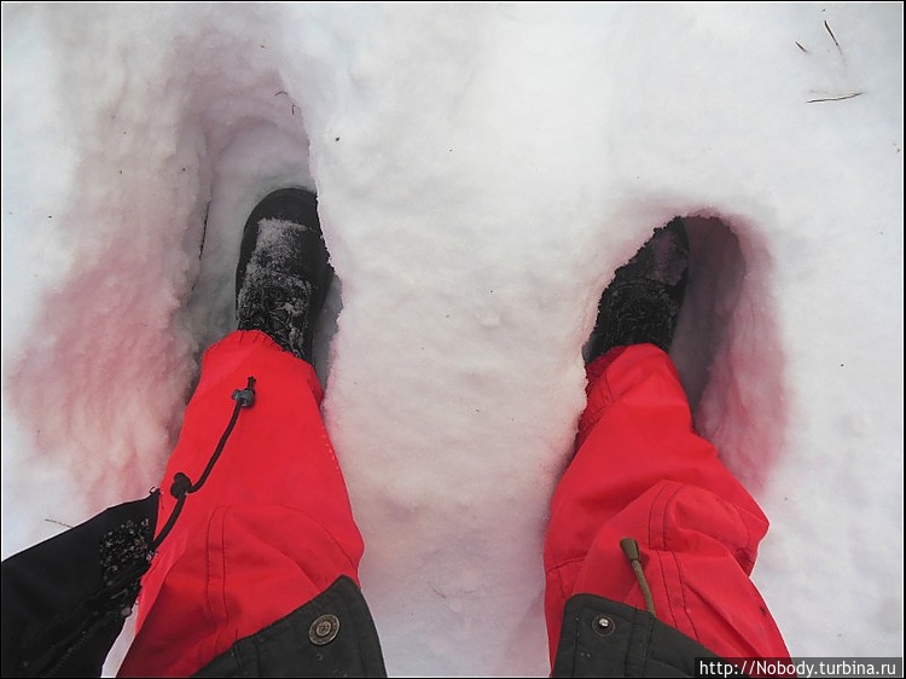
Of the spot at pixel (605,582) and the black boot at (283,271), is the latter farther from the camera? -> yes
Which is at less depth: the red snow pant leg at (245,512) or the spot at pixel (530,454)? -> The nearer one is the red snow pant leg at (245,512).
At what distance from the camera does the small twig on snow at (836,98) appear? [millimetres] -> Somewhere near 786 mm.
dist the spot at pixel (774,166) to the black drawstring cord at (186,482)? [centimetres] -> That's roughly 57.3 cm.
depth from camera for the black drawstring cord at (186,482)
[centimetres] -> It's about 71.2 cm away.
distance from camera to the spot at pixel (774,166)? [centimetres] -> I'd say 79.0 cm.
